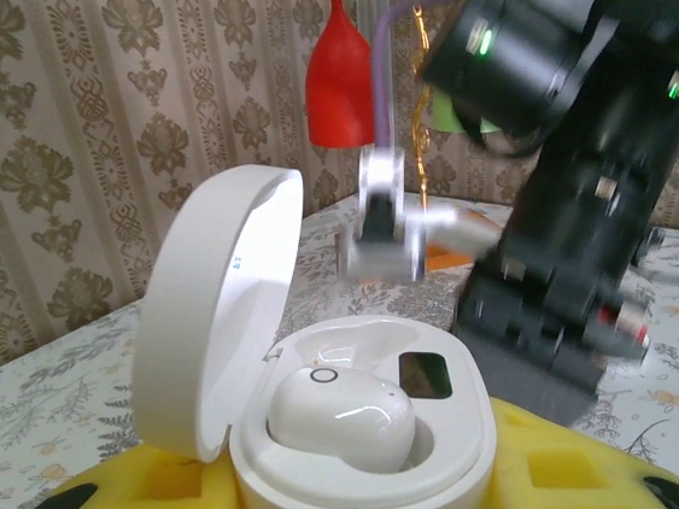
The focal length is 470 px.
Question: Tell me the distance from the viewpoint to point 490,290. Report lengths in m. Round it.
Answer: 0.19

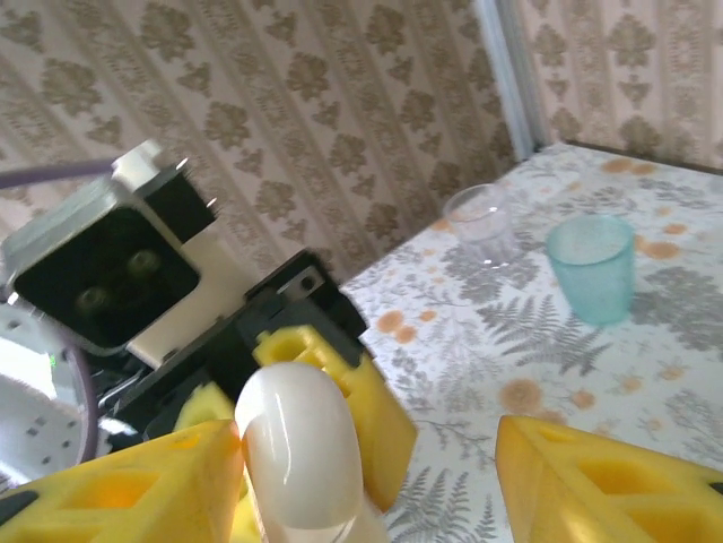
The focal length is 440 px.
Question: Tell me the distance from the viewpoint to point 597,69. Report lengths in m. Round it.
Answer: 0.63

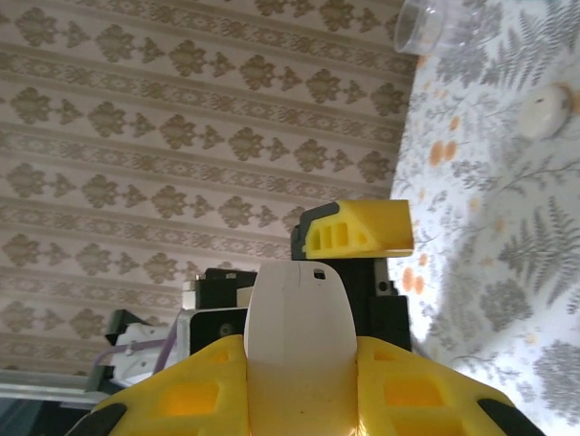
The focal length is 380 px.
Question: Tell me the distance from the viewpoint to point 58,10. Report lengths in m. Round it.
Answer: 0.68

